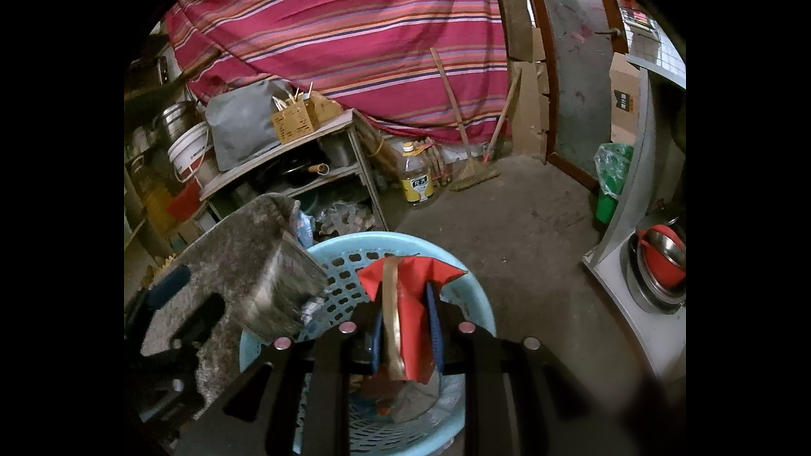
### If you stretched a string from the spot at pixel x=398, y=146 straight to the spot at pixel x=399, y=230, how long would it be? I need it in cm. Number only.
49.1

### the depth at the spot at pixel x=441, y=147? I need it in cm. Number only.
121.6

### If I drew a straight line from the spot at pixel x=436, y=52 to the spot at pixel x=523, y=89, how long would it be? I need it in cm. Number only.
63.0

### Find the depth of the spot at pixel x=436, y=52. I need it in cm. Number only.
85.9

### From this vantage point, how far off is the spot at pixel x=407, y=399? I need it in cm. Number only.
26.9

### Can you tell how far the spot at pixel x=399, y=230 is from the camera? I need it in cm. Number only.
103.3

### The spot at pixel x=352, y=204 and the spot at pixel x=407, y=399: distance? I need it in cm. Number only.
87.7

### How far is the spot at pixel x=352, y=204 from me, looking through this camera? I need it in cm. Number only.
100.9

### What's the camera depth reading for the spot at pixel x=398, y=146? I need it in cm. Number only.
115.9

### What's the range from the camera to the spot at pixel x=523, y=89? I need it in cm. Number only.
103.5

